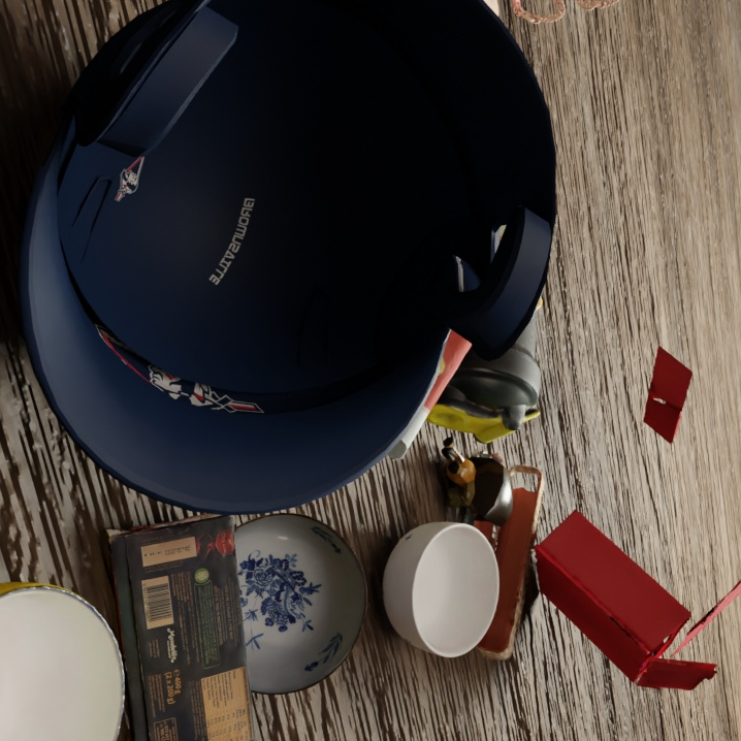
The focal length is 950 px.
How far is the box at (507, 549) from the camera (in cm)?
86.9
